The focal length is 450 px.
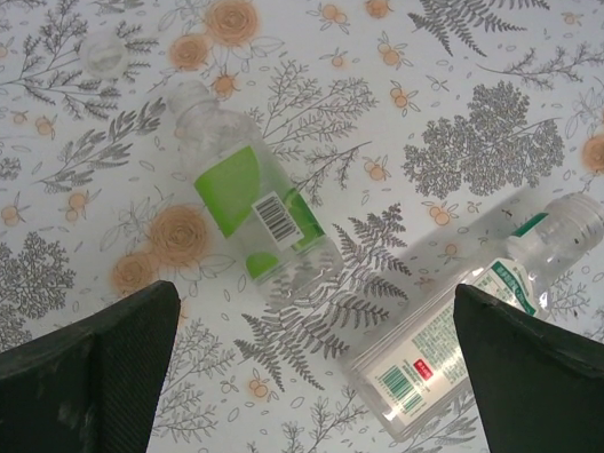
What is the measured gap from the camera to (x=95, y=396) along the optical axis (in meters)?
0.097

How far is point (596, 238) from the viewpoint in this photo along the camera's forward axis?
0.293m

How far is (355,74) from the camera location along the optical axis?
0.351 m

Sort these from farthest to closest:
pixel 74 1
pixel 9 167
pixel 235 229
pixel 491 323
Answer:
1. pixel 74 1
2. pixel 9 167
3. pixel 235 229
4. pixel 491 323

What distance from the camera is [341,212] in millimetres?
334

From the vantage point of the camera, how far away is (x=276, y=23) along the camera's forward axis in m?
0.354

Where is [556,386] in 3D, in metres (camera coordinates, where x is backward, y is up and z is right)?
(-0.081, -0.030, 0.047)

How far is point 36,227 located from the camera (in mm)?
322

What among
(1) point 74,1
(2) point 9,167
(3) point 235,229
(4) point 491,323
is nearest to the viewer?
(4) point 491,323

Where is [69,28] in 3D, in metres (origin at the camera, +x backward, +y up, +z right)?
(-0.345, 0.152, -0.178)

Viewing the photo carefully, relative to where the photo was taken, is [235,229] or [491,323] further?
[235,229]

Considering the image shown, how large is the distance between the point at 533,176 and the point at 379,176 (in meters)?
0.123

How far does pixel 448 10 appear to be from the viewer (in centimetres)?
36.3

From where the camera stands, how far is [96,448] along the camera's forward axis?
97 millimetres

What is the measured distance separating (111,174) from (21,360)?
268mm

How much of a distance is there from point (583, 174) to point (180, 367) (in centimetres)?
34.0

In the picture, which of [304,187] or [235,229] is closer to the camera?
[235,229]

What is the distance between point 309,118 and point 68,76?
18.4cm

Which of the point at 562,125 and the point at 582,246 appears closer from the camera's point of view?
the point at 582,246

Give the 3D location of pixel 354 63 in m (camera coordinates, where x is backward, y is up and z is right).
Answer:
(-0.352, 0.128, 0.041)

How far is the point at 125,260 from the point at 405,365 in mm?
205

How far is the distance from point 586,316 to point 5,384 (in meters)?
0.372

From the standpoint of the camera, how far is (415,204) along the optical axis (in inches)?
13.30
